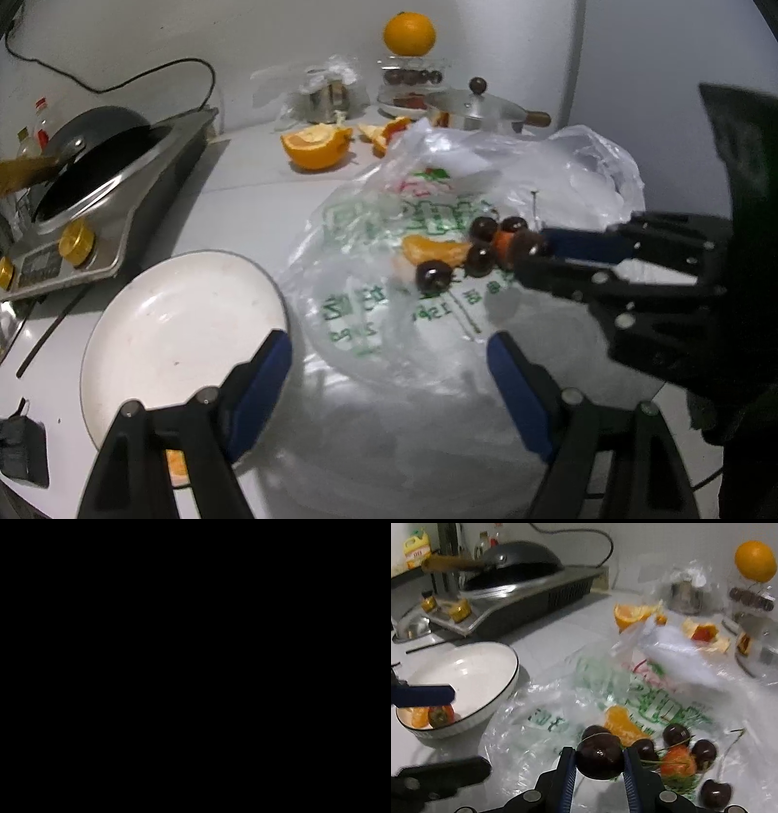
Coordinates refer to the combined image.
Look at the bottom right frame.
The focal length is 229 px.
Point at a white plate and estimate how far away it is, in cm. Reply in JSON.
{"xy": [484, 673], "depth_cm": 29.9}
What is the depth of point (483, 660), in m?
0.318
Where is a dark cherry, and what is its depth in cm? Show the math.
Pixel: (600, 756)
Edge pixels: (594, 736), (603, 779)
Apparent size = √((603 - 594)² + (779 - 736)²) = 44 px
Physical size ≈ 2.4 cm
Distance = focal length · physical size / apparent size = 229 · 2.4 / 44 = 12.5 cm
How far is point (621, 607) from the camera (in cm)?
38.1
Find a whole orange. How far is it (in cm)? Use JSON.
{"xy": [755, 560], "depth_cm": 30.3}
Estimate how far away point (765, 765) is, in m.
0.156
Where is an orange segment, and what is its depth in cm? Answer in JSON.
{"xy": [624, 724], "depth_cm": 21.4}
